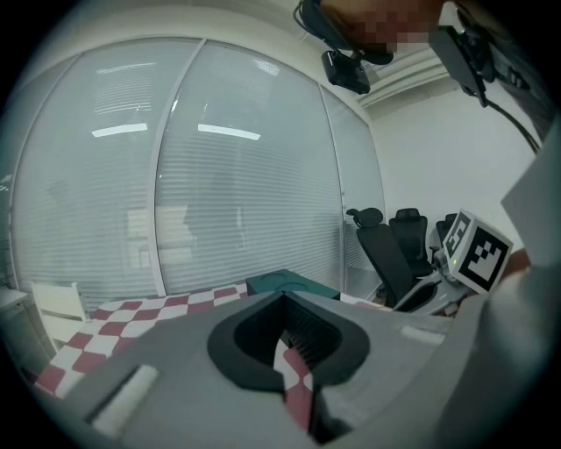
In this image, the depth of the point at 281,229 is roughly 25.4 inches.
The point at 271,261 is at a depth of 24.0 inches.
The distance from the camera to the point at 363,214 comes out to 30.0 inches.
In camera coordinates, the point at 302,143 has a depth of 29.0 inches.
For the point at 236,201 versus the point at 375,272, the deeper object is the point at 375,272.
The point at 307,188 appears at a camera distance of 29.1 inches.
